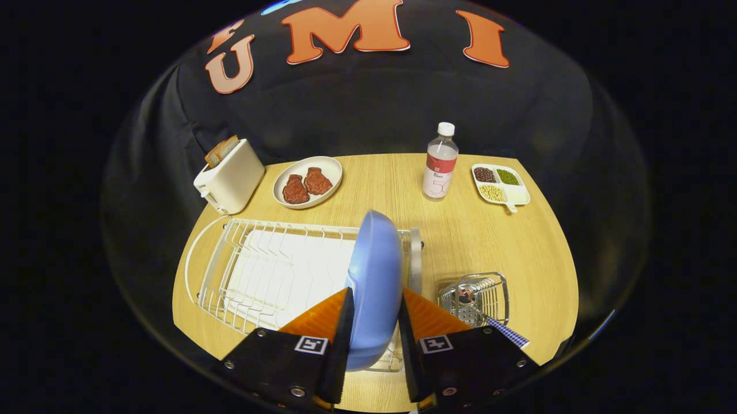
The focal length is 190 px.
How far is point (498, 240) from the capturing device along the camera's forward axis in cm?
31.1

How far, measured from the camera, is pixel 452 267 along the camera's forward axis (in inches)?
11.52

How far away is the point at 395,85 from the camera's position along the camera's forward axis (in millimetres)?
391

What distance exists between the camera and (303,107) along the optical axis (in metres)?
0.461

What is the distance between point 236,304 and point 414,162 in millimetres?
575

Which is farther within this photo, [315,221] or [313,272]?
[315,221]

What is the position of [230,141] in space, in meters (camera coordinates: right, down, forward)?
(-0.389, -0.228, 0.358)

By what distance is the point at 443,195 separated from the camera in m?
0.371

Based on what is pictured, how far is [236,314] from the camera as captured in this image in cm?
23.8

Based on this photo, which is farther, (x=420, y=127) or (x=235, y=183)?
(x=420, y=127)

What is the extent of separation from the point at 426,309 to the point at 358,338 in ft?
0.151

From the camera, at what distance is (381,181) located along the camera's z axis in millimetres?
445

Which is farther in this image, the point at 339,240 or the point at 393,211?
the point at 393,211

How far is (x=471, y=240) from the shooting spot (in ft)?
1.055

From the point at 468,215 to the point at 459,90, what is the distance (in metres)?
0.400

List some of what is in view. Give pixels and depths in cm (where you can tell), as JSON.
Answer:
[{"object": "bench", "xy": [519, 253], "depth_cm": 28.5}, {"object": "spoon", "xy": [489, 319]}, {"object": "bottle", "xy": [440, 163], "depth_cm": 30.2}, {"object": "white dish rack", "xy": [259, 269], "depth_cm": 30.6}, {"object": "blue plate", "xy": [375, 282], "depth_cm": 10.4}, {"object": "wire basket", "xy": [475, 297]}]

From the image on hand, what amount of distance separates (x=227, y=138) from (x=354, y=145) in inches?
22.86

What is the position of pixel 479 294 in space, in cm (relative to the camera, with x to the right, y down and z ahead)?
(16.7, 14.6, 24.0)
